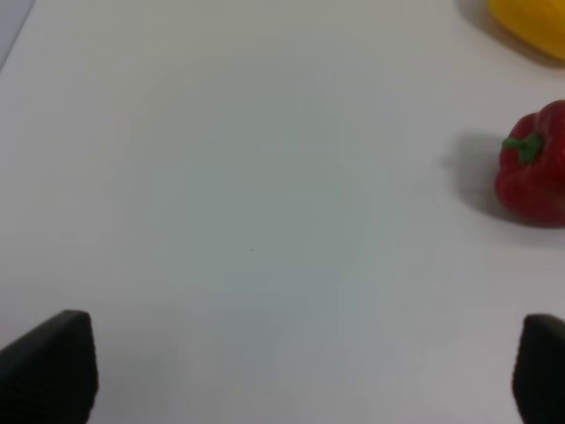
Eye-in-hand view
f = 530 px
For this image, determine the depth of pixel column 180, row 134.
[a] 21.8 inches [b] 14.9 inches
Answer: [b]
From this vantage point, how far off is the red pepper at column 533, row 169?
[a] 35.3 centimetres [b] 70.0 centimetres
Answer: [a]
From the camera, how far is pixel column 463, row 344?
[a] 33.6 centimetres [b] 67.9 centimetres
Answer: [a]
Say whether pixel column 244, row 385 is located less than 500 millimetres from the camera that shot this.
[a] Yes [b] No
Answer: [a]
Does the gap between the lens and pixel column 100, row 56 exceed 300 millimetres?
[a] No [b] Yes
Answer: [b]
